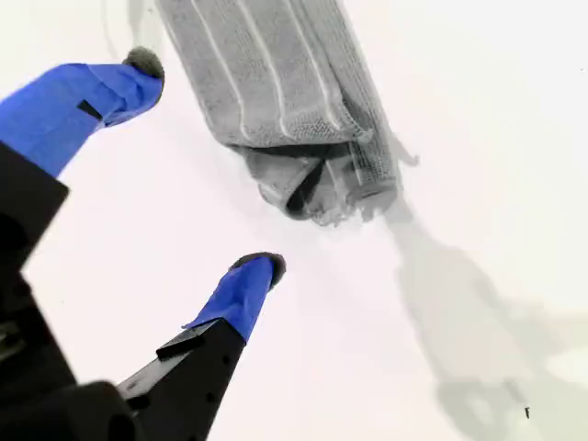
Which is at a greater distance from the camera, the spot at (68,319) or the spot at (375,379)?
Farther: the spot at (68,319)
What's the camera depth reading for the spot at (344,15)? Round it.
It's about 21 centimetres away.
Please tell me the depth of the spot at (329,392) as seen from the camera. Round it.
Maybe 28 centimetres.
How far is the spot at (375,379) away from the spot at (344,15)? Round it.
Approximately 21 centimetres.
